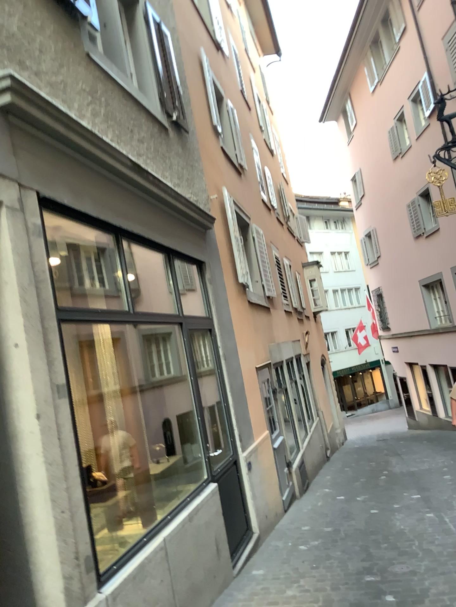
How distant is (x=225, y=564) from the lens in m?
4.41

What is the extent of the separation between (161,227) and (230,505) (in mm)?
2680

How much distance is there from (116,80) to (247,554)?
4518 millimetres

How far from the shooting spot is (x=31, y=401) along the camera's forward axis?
8.25ft

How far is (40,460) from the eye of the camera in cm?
248

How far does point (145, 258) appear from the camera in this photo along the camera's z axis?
4.58 meters

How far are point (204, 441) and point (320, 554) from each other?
1470 mm

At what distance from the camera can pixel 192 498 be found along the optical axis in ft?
13.4

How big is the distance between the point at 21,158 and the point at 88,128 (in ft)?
2.72

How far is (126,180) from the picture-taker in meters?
4.04

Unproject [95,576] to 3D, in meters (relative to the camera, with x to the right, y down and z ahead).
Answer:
(-0.71, 1.45, 2.67)

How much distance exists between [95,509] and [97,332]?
176cm

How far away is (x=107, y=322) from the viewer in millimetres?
3320

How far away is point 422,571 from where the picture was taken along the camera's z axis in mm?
3975

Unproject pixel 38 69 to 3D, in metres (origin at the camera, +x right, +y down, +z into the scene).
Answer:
(-1.19, -1.46, 3.15)

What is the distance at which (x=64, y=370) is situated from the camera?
2.78m

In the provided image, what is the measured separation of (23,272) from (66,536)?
4.40 ft

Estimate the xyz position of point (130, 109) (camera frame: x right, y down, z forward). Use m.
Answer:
(-0.86, -1.70, 4.44)
